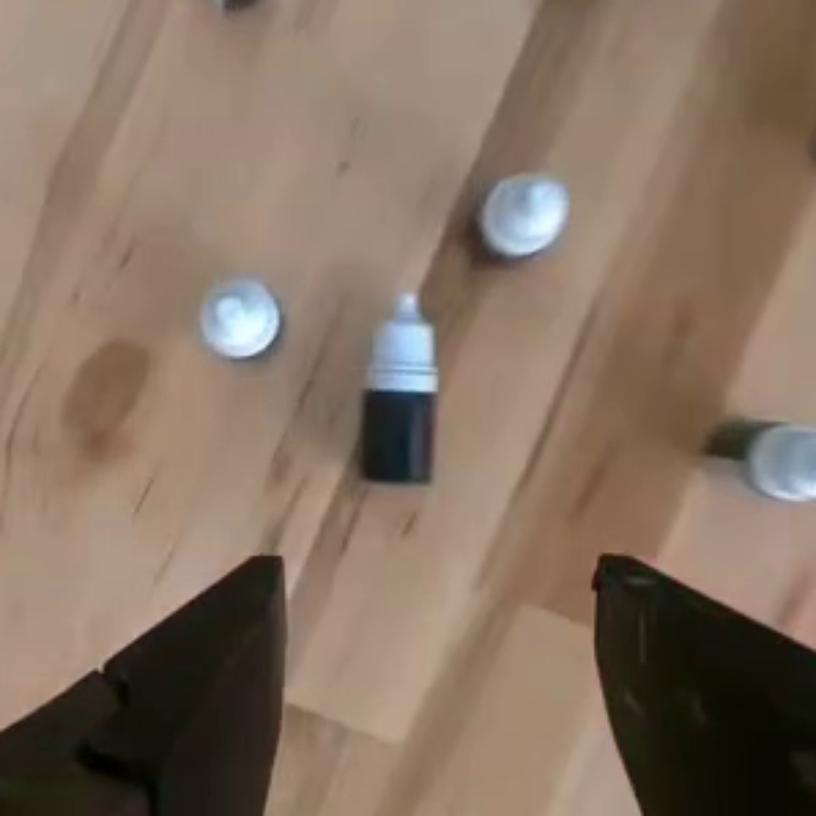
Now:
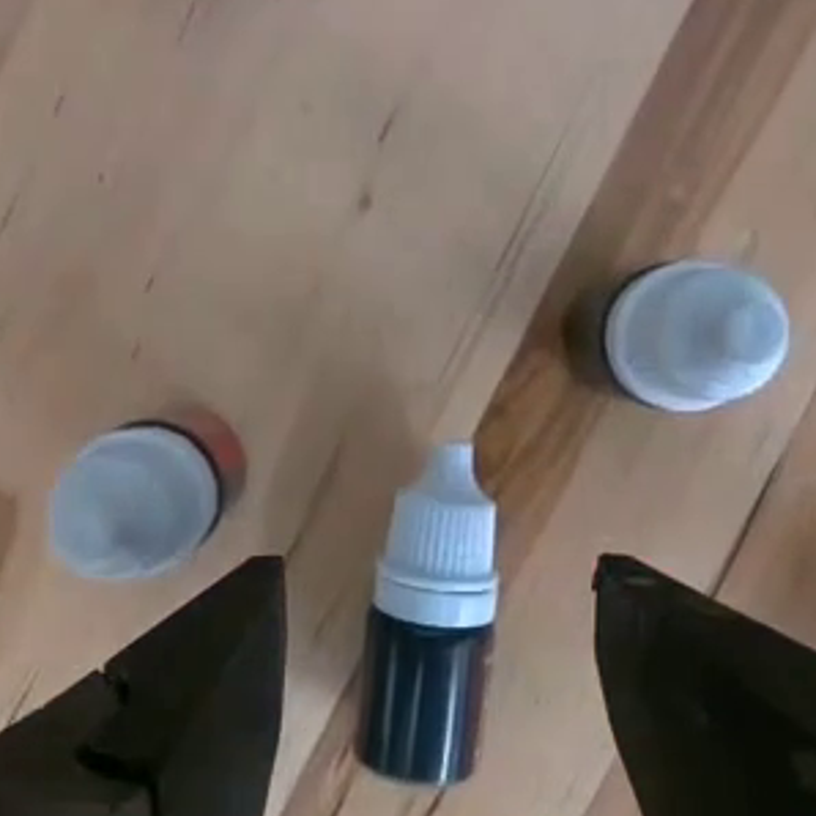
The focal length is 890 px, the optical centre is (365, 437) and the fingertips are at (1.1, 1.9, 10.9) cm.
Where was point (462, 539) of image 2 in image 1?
[415, 343]
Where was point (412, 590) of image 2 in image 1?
[388, 372]
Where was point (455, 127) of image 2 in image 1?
[396, 122]
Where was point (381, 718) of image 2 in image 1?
[375, 448]
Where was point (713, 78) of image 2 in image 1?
[537, 88]
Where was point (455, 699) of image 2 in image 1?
[417, 434]
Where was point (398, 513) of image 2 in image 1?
[377, 333]
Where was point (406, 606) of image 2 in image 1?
[385, 382]
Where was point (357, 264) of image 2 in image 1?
[343, 201]
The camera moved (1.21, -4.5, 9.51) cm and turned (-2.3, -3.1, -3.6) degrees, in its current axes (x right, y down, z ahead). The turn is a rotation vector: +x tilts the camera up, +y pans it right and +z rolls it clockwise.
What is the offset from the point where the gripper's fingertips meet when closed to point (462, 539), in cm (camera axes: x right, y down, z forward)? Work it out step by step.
Same point in image 1: (415, 343)
Lens distortion: small
Corrected for the turn = (415, 343) rotated by (2.3, 3.1, 3.6) degrees = (471, 311)
Disparity in y = 311 − 539 = -228 px
Pixels from centre = 311 − 437 = -126 px
Depth = (focal length × move down − pixels from centre × move ahead) ÷ disparity = (890 × (-4.5) − (-126) × 9.51) ÷ (-228) = (-4005 − (-1198.26)) ÷ (-228) = -2806.74 ÷ (-228) = 12.3 cm
Right of the camera = (x − centre x) × depth ÷ focal length = (462 − 365) × 12.3 ÷ 890 = 1.3 cm
Down from the camera = (y − centre y) × depth ÷ focal length = (539 − 437) × 12.3 ÷ 890 = 1.4 cm
From the fingertips = (right, down, depth) − fingertips = (1.3, 1.4, 12.3) − (1.1, 1.9, 10.9) = (0.2, -0.5, 1.4) cm
If I closed now, would that point be between the fingertips? maybe
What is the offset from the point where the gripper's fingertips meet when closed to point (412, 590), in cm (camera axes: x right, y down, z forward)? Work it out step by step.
Same point in image 1: (388, 372)
Lens distortion: small
Corrected for the turn = (388, 372) rotated by (2.3, 3.1, 3.6) degrees = (442, 339)
Disparity in y = 339 − 590 = -251 px
Pixels from centre = 339 − 437 = -98 px
Depth = (focal length × move down − pixels from centre × move ahead) ÷ disparity = (890 × (-4.5) − (-98) × 9.51) ÷ (-251) = (-4005 − (-931.98)) ÷ (-251) = -3073.02 ÷ (-251) = 12.2 cm
Right of the camera = (x − centre x) × depth ÷ focal length = (412 − 365) × 12.2 ÷ 890 = 0.6 cm
Down from the camera = (y − centre y) × depth ÷ focal length = (590 − 437) × 12.2 ÷ 890 = 2.1 cm
From the fingertips = (right, down, depth) − fingertips = (0.6, 2.1, 12.2) − (1.1, 1.9, 10.9) = (-0.5, 0.2, 1.3) cm
If I closed now, would that point be between the fingertips? maybe
